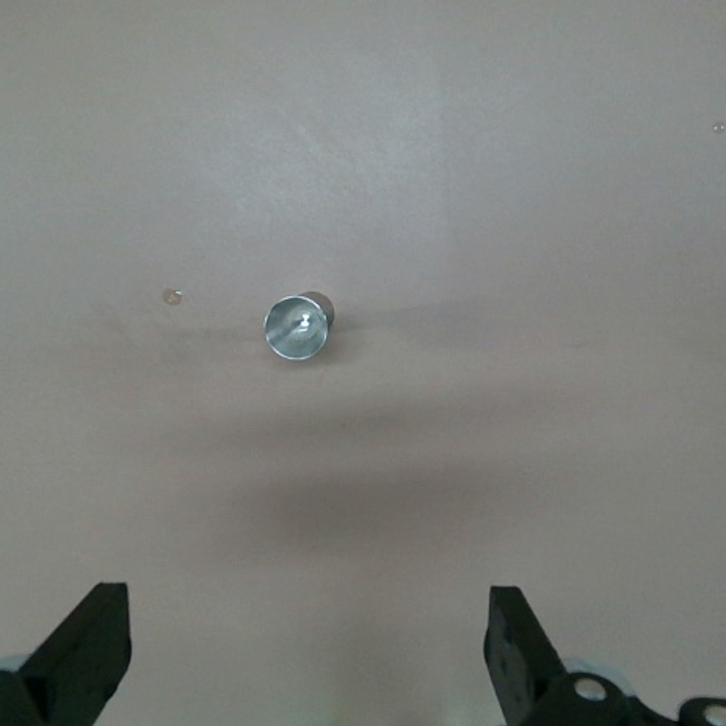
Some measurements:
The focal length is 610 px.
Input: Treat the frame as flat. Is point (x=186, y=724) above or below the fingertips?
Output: Point (x=186, y=724) appears below the fingertips in the frame.
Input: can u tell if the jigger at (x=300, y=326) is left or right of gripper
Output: Hmm, left.
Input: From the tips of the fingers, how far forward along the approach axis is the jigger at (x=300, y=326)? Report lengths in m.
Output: Still 0.302 meters.
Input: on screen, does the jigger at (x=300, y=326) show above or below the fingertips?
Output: The jigger at (x=300, y=326) appears above the fingertips in the camera image.
